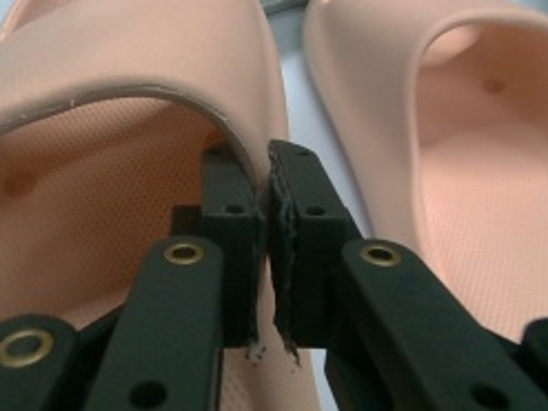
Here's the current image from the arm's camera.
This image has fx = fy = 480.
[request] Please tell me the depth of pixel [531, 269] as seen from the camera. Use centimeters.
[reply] Looks like 19.4 cm.
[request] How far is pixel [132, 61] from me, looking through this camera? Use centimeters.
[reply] It's 9.3 cm away.
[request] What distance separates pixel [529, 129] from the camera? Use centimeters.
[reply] I'd estimate 23.6 cm.
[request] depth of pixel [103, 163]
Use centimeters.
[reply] 14.7 cm from the camera.
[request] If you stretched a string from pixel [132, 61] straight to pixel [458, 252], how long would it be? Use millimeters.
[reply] It's about 149 mm.
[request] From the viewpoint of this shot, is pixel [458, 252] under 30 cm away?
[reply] Yes
